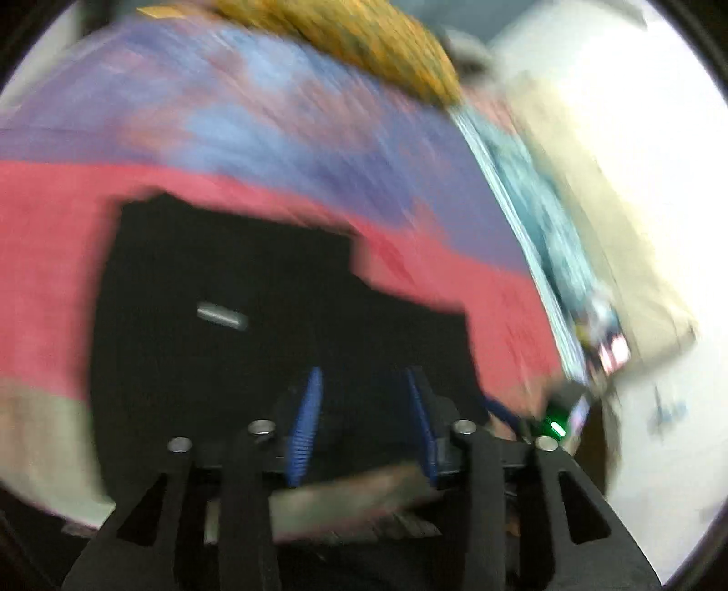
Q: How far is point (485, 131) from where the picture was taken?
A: Estimated at 40.3 inches.
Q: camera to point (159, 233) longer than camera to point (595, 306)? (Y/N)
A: N.
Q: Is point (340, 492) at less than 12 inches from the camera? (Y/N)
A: Y.
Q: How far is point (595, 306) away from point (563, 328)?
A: 6.7 inches
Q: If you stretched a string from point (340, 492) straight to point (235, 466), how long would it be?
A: approx 7.0 inches
